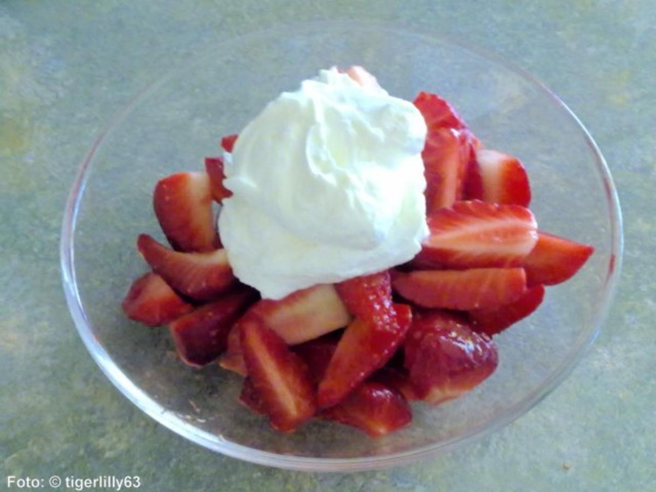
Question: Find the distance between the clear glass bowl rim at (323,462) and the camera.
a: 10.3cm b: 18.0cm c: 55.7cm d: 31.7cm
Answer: d

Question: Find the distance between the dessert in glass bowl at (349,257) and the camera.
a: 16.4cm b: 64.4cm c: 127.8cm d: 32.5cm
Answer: d

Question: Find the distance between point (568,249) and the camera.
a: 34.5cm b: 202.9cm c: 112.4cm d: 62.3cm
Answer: a

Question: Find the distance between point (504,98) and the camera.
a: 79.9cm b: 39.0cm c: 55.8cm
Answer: b

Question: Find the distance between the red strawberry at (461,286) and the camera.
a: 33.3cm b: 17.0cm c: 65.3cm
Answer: a

